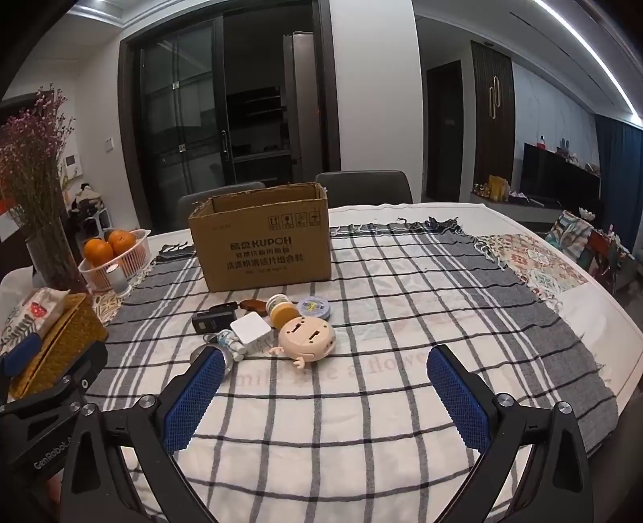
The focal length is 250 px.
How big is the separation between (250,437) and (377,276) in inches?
13.46

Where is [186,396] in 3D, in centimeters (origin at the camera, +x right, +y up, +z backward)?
(-4.9, -4.2, -7.0)

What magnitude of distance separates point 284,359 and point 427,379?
0.595 feet

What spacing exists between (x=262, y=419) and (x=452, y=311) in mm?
314

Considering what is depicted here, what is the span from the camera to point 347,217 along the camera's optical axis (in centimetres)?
74.3

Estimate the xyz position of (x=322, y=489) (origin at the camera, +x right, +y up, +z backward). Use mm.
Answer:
(-2, -194, -165)

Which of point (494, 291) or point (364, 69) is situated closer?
point (494, 291)

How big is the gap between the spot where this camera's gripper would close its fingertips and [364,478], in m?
0.160

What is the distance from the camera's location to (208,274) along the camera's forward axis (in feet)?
1.350

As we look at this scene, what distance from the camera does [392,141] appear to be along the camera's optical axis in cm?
144.5

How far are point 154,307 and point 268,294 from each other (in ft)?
0.802

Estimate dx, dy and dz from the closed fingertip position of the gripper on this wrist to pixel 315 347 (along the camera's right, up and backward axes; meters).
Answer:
(-0.012, -0.045, -0.151)

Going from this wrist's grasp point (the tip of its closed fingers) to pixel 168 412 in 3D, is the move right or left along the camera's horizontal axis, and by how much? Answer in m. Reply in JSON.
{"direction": "left", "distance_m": 0.051}

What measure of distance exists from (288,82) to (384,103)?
27.68 inches

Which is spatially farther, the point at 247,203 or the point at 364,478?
the point at 247,203

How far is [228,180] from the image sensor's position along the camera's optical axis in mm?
1559

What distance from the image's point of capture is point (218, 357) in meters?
0.100

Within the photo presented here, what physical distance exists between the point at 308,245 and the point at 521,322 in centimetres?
38.4

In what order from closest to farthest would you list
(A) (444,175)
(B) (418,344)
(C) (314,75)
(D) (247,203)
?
1. (B) (418,344)
2. (D) (247,203)
3. (C) (314,75)
4. (A) (444,175)

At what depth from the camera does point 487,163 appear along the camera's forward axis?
2.224m

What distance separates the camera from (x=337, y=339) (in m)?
0.331

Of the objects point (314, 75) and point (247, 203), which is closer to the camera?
point (247, 203)

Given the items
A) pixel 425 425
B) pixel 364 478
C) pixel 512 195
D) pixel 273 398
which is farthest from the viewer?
pixel 512 195

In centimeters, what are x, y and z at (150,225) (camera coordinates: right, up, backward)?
(-140.8, 41.2, -160.0)

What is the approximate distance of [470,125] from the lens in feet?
6.959

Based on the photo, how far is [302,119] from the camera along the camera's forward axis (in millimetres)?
1517

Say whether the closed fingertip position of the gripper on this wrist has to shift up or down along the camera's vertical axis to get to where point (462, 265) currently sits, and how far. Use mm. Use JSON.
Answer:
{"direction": "up", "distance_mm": 61}
